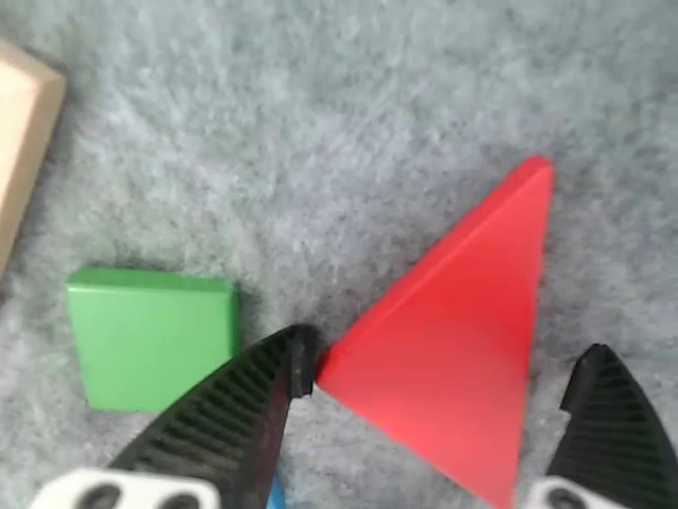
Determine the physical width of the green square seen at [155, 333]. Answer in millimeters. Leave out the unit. 37
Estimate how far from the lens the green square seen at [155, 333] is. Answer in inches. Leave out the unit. 4.2
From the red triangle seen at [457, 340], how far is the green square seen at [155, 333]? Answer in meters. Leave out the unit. 0.068
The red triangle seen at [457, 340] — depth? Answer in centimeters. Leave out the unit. 10.9
